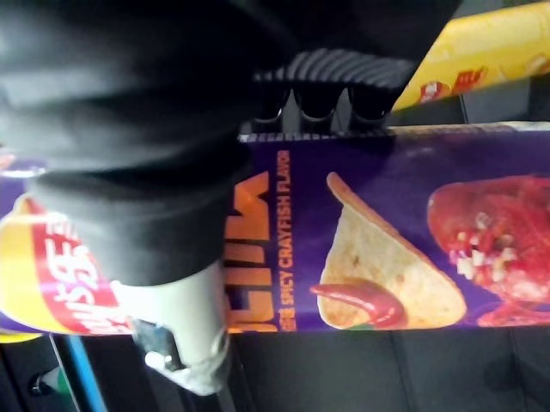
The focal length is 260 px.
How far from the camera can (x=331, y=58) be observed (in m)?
0.066

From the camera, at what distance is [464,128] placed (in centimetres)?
8.5

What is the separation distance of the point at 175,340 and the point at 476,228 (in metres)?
0.092

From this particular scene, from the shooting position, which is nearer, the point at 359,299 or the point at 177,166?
the point at 177,166

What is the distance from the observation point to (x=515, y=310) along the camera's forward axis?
0.269 ft

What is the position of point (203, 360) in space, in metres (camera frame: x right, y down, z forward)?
(-0.018, 0.041, 0.074)

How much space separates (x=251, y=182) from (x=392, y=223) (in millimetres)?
45

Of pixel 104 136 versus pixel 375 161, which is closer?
pixel 104 136

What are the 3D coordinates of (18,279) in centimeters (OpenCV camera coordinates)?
(-7.8, 2.0, 8.1)

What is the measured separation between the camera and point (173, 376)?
0.246ft

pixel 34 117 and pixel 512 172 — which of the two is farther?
pixel 512 172

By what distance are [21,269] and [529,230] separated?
15.4cm

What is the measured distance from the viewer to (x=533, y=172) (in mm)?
78

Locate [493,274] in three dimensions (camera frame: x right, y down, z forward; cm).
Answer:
(6.9, 1.8, 8.0)

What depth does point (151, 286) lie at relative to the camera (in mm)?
63

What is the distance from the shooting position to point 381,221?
0.264 feet

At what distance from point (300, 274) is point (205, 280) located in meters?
0.030

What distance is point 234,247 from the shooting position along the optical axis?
3.16 inches

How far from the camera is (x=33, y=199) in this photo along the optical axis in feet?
0.258

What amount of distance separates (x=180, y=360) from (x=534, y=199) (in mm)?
112

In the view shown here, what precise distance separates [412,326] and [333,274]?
0.033 m
